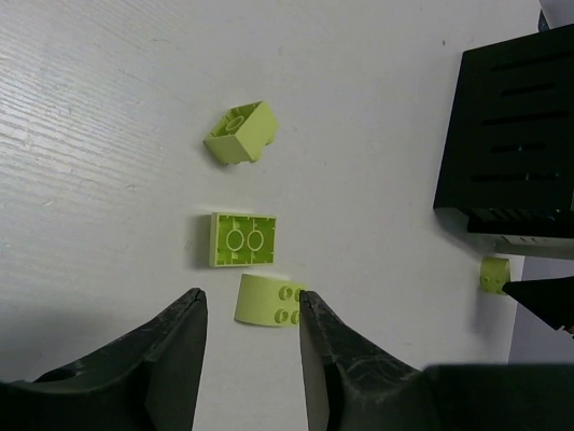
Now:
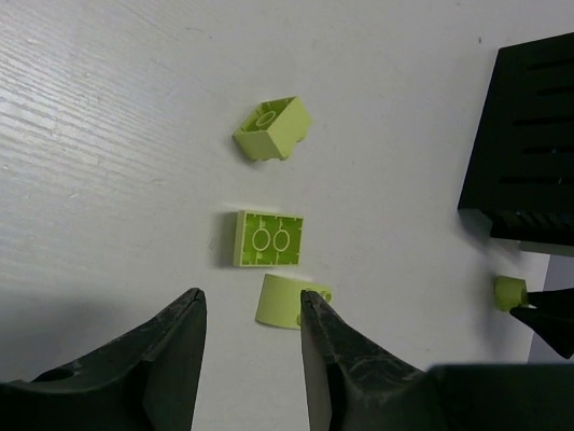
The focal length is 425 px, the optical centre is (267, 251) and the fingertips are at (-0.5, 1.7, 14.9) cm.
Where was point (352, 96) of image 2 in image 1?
[320, 100]
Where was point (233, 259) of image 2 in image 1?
[208, 259]
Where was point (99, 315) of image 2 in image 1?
[80, 320]
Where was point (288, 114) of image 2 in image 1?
[254, 119]
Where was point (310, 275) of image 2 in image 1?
[288, 273]
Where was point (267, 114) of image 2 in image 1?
[236, 119]
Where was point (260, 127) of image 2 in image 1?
[229, 132]
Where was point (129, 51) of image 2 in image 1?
[98, 63]
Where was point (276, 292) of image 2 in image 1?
[253, 291]
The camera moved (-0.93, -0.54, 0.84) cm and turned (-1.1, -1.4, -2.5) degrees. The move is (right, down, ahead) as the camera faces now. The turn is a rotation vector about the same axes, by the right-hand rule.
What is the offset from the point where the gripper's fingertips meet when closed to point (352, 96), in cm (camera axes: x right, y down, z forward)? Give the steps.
Match in image 1: (320, 100)
Lens distortion: small, but there's too little parallax to triangulate reliably
Depth ≈ 31.4 cm
Right of the camera = (x - centre x) · depth / focal length = (352 - 267) · 31.4 / 425 = 6.3 cm
Down from the camera = (y - centre y) · depth / focal length = (96 - 251) · 31.4 / 425 = -11.5 cm
Offset = (right, down, depth) - fingertips = (6.3, -11.5, 31.4) - (-0.5, 1.7, 14.9) = (6.8, -13.2, 16.5) cm
Between the fingers? no
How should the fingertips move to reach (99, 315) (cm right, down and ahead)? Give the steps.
Match in image 1: (80, 320)
Lens distortion: small, but there's too little parallax to triangulate reliably
Depth ≈ 21.2 cm
Right of the camera = (x - centre x) · depth / focal length = (99 - 267) · 21.2 / 425 = -8.4 cm
Down from the camera = (y - centre y) · depth / focal length = (315 - 251) · 21.2 / 425 = 3.2 cm
Offset = (right, down, depth) - fingertips = (-8.4, 3.2, 21.2) - (-0.5, 1.7, 14.9) = (-7.9, 1.5, 6.3) cm
Between the fingers? no
